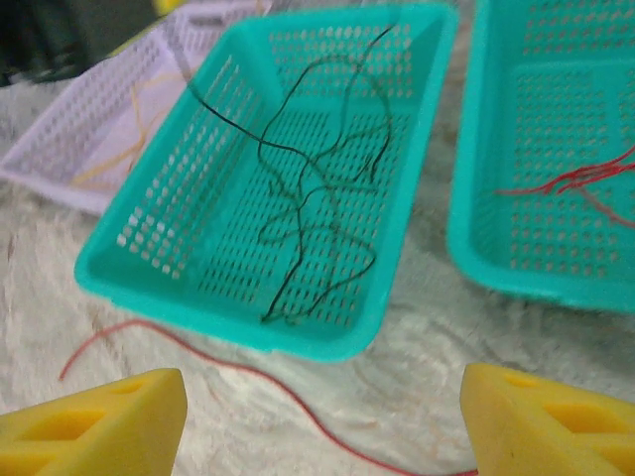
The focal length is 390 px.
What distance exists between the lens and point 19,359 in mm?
421

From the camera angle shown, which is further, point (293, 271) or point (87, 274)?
point (293, 271)

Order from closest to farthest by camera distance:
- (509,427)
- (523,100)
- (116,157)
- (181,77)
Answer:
1. (509,427)
2. (523,100)
3. (116,157)
4. (181,77)

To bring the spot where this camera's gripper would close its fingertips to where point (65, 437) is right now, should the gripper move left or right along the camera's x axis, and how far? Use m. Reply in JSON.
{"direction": "left", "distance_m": 0.049}

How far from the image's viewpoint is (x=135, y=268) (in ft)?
1.162

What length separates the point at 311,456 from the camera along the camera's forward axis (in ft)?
0.968

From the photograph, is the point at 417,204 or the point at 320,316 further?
the point at 417,204

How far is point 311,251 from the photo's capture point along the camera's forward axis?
0.384 meters

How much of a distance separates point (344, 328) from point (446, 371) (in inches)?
3.48

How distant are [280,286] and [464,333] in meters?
0.170

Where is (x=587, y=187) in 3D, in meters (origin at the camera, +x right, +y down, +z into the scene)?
(0.237, -0.045, 0.338)

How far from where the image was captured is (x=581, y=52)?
15.83 inches

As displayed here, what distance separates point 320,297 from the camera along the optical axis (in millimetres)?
353

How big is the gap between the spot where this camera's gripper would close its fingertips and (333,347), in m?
0.135

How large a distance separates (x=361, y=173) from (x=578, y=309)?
0.762 feet

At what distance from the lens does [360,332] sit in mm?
225

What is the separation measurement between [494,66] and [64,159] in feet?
1.815

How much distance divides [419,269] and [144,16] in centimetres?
27.7

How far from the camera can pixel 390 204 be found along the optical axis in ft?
1.263

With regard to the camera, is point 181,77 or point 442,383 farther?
point 181,77

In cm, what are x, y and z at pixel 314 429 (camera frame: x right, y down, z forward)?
(-0.4, 15.1, 30.4)

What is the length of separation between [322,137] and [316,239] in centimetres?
14.0

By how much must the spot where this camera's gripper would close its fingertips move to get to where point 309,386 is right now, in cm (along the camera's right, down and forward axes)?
(-0.9, 8.8, 22.9)

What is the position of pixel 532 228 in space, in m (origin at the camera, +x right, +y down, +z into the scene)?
(0.185, -0.009, 0.334)

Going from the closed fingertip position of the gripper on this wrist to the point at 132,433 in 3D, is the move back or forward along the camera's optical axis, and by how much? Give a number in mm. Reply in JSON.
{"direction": "back", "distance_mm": 23}

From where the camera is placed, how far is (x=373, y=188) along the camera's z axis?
401mm

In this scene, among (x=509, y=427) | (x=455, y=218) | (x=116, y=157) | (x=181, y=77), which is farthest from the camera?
(x=181, y=77)
